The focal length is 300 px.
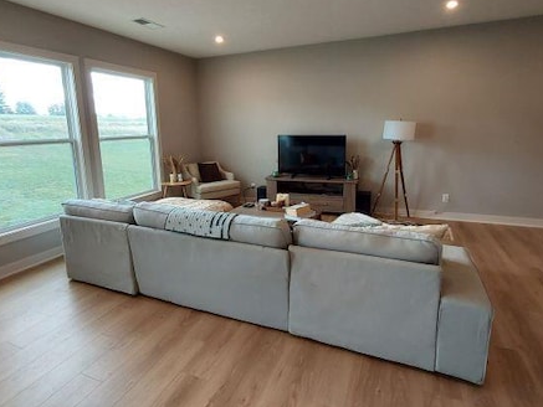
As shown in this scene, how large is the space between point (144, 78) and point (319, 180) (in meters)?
3.04

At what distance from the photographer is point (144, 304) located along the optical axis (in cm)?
248

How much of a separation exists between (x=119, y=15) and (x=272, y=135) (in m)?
2.83

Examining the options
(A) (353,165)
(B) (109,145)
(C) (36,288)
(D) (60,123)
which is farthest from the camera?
(A) (353,165)

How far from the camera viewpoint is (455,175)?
14.2ft

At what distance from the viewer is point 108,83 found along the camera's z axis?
3.85 metres

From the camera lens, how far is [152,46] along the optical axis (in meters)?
4.32

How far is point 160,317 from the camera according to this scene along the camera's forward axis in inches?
91.6

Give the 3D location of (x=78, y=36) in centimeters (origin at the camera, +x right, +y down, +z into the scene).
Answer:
(-228, -198, 329)

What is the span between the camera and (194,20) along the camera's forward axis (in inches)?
129

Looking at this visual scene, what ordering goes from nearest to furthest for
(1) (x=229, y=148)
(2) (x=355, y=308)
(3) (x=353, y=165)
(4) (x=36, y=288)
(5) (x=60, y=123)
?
(2) (x=355, y=308) → (4) (x=36, y=288) → (5) (x=60, y=123) → (3) (x=353, y=165) → (1) (x=229, y=148)

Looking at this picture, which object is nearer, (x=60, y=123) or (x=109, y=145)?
(x=60, y=123)

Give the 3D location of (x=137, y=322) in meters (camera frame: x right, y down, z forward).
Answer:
(-0.98, 0.84, 2.27)

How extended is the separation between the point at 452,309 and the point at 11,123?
13.0 ft

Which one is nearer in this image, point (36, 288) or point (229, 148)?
point (36, 288)

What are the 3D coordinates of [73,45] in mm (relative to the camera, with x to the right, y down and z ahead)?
(-2303, -1851, 3255)

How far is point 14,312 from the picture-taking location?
2377 mm

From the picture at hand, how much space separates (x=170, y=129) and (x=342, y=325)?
4163mm

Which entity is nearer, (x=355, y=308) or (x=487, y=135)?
(x=355, y=308)

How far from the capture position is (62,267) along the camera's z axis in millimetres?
3109

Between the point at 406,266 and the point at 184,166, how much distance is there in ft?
13.5

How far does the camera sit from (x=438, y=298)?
1681mm

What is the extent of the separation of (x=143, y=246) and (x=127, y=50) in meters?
3.09
